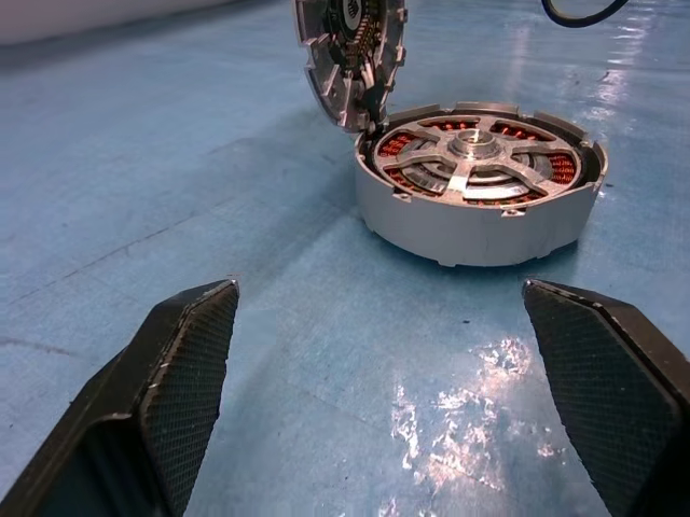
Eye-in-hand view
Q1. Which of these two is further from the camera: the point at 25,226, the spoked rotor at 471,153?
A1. point at 25,226

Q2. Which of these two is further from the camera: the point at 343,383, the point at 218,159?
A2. point at 218,159

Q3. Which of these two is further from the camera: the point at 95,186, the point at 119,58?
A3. point at 119,58

